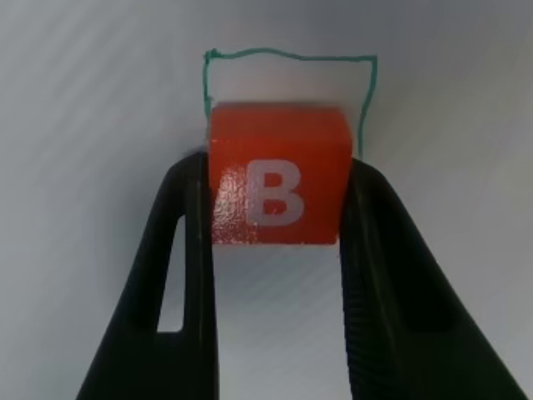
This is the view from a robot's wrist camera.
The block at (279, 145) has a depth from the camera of 10.6 centimeters.
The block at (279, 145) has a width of 3.0 centimeters.
